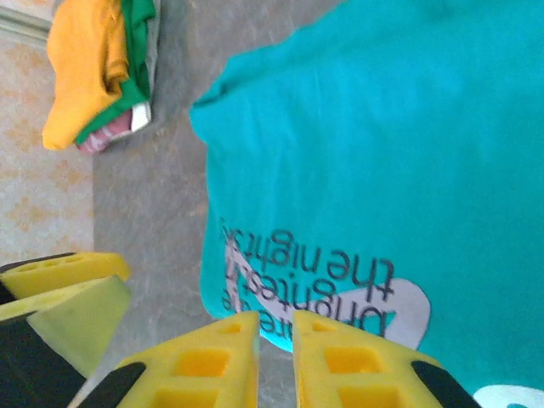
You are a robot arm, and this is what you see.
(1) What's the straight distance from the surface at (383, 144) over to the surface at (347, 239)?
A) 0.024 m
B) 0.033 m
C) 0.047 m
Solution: C)
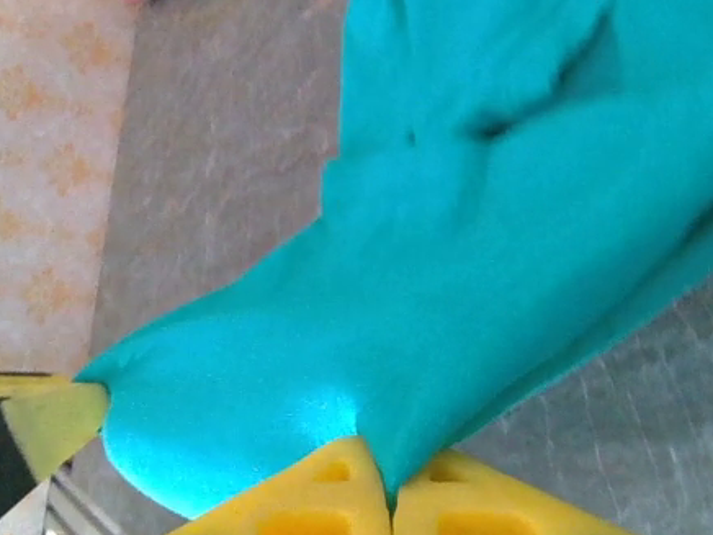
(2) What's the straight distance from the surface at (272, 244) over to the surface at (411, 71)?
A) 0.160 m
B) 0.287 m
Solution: A)
